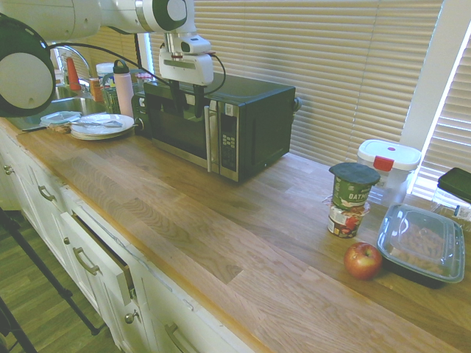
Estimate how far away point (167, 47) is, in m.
0.75
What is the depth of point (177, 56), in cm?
76.3
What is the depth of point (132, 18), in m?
0.65
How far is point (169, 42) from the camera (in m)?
0.74
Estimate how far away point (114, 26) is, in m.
0.67
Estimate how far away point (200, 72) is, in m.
0.74
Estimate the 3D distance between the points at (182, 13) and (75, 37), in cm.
27.7
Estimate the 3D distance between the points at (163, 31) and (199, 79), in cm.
13.9
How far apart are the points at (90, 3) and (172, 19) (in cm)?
21.7
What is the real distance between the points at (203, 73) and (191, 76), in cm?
5.1
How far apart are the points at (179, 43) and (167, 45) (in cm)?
4.3
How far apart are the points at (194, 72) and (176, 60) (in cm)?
7.7
